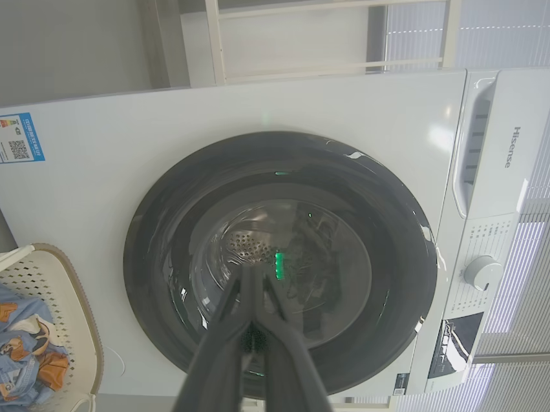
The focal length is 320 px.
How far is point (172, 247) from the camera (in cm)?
47.3
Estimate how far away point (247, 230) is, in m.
0.509
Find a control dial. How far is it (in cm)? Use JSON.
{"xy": [482, 271], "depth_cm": 46.1}
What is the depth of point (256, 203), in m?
0.459
